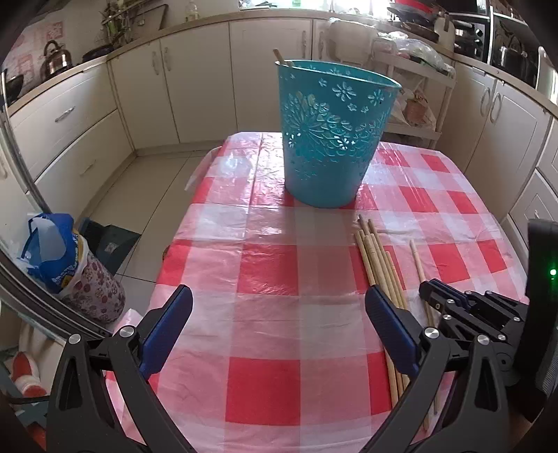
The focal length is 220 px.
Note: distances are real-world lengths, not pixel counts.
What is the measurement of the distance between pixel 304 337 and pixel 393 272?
0.114 meters

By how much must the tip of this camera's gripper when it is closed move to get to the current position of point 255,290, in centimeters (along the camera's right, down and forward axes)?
(-1.9, 2.3, 5.6)

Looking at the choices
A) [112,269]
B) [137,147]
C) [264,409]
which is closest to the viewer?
[264,409]

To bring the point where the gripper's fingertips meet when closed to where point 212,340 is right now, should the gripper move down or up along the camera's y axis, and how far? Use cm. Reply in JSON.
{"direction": "down", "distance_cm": 5.9}

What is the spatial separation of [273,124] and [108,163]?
99.2 centimetres

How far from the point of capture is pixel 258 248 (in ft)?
0.713

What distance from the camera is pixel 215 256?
0.208m

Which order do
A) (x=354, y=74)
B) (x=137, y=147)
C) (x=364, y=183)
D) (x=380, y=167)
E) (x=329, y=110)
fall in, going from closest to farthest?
1. (x=329, y=110)
2. (x=354, y=74)
3. (x=364, y=183)
4. (x=380, y=167)
5. (x=137, y=147)

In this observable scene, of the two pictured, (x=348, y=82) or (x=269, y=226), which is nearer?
(x=348, y=82)

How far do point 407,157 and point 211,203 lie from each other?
14.35 inches

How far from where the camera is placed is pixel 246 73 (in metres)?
0.825

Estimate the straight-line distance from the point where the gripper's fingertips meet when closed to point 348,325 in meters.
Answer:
0.086

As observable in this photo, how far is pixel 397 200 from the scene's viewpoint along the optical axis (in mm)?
270

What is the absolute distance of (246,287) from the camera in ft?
0.617

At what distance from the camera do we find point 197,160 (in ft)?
3.686

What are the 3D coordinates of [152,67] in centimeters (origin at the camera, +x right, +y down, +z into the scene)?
(-65.8, -83.9, 74.4)

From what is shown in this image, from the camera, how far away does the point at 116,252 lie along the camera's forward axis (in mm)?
672

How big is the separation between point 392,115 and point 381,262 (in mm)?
756

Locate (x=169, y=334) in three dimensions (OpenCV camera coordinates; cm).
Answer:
(-5.0, 5.0, 8.0)

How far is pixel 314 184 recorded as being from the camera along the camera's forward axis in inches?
9.24

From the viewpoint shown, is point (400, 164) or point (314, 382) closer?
point (314, 382)

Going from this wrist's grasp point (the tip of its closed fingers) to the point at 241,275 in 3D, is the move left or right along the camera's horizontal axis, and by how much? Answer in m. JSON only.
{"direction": "left", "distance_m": 0.033}

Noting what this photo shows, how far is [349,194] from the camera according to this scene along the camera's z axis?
0.818ft

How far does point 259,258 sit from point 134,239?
0.786m

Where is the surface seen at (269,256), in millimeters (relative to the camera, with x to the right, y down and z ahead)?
(-8, 29, 212)

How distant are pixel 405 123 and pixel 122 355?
38.86 inches

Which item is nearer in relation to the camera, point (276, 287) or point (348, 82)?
point (348, 82)
